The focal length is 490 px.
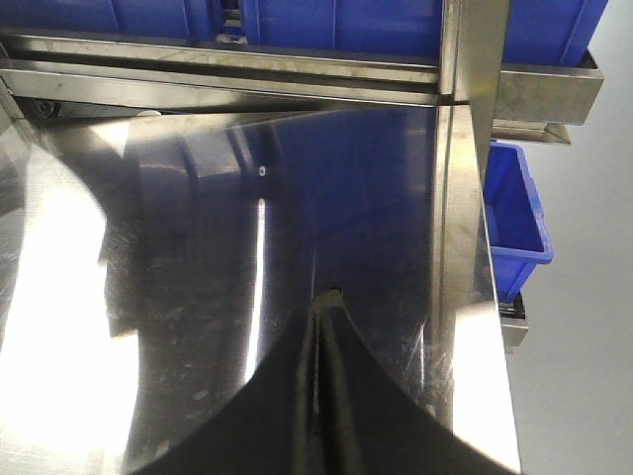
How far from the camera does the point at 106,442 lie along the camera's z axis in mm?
334

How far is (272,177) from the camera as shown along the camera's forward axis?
53.1 centimetres

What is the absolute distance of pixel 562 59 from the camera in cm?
63.4

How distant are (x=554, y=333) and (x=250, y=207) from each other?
94.1 cm

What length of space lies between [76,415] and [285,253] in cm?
20.2

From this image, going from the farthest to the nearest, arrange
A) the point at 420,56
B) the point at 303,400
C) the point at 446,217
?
the point at 420,56 → the point at 446,217 → the point at 303,400

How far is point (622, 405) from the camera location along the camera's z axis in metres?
1.075

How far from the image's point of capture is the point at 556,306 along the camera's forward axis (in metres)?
1.205

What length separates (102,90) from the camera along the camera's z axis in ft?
2.165

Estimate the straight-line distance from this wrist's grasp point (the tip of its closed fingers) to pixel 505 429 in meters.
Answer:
0.250

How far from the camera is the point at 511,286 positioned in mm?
1059

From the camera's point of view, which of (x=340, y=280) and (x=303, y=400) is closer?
(x=303, y=400)

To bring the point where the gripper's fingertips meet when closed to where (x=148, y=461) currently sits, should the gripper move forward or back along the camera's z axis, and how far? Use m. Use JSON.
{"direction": "forward", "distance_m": 0.203}

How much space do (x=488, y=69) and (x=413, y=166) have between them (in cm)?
15.1

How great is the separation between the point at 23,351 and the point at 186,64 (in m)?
0.410

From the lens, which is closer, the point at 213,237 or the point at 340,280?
the point at 340,280

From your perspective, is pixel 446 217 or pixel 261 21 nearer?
pixel 446 217

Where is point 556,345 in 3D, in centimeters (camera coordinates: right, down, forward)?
(54.7, 28.5, 112.7)

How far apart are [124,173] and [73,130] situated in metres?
0.144

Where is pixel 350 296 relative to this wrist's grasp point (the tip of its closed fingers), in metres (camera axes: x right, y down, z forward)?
(0.028, 0.032, 0.283)

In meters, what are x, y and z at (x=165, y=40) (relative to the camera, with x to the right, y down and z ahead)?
(-0.199, -0.240, 0.655)

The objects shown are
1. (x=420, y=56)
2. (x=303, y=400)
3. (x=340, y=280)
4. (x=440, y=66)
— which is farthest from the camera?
(x=420, y=56)

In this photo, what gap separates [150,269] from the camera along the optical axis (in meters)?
0.447

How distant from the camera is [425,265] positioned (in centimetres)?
41.7

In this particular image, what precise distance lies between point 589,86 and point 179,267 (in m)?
0.533

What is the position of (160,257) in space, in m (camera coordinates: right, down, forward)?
(-0.144, 0.034, 0.457)

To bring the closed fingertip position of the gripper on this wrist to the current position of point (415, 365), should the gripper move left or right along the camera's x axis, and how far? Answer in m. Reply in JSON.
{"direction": "right", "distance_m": 0.071}
